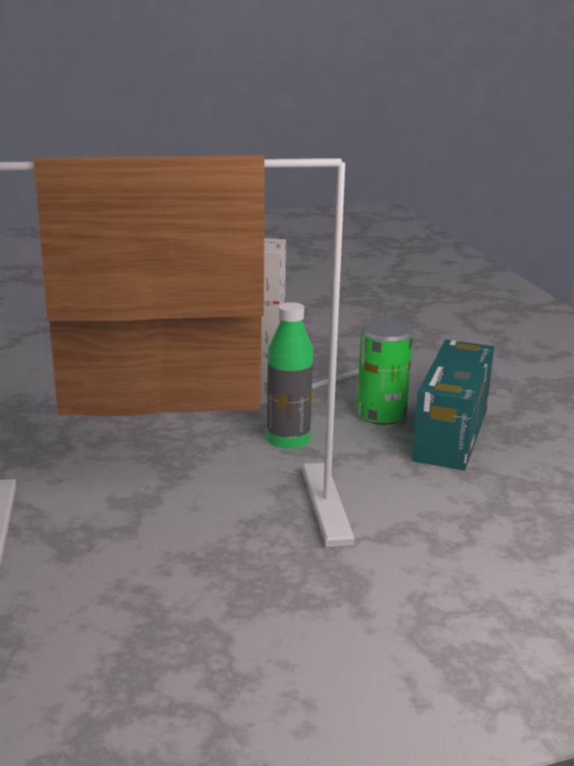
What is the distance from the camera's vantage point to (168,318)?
0.980m

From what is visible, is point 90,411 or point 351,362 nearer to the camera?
point 90,411

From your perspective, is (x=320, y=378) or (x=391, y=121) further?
(x=391, y=121)

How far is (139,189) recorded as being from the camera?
926 millimetres

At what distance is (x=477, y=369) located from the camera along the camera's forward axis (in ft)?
4.024

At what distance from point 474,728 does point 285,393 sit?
498 millimetres

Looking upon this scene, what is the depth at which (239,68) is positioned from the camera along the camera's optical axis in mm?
3491

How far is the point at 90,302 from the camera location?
96.2cm

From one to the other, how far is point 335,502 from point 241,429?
0.222m

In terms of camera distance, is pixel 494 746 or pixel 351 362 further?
pixel 351 362

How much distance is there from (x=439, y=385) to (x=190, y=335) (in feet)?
1.083

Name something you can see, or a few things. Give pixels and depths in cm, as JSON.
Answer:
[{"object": "bottle", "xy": [289, 380], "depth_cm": 119.2}]

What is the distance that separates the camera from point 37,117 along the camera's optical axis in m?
3.491

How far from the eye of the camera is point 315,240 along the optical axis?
204.3 centimetres

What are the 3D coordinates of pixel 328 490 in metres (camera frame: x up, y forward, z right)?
(-0.117, 1.095, 0.045)

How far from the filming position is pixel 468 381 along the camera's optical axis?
3.922ft

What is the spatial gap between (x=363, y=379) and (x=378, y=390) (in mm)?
25

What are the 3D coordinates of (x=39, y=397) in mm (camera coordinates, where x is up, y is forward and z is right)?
(-20, 1347, -332)
